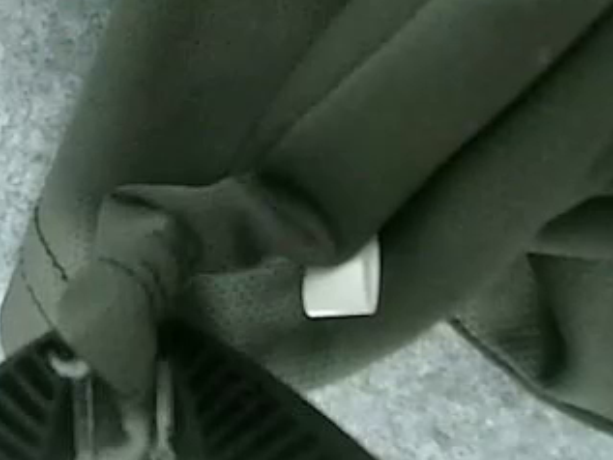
Query: What depth would a depth sensor at the camera report for pixel <277, 352>?
A. 256 mm
B. 143 mm
Result: B.
Query: Could you tell me how far apart pixel <302, 8> and pixel <184, 215> really are?
A. 72 mm
B. 140 mm
C. 38 mm
Result: C.
Query: How far away from the viewer does pixel <372, 345> sit?
A. 144 mm
B. 71 mm
C. 35 mm
Result: A.
Query: What's the distance to pixel <184, 215> from the camera position?
A. 137 mm
B. 80 mm
Result: A.
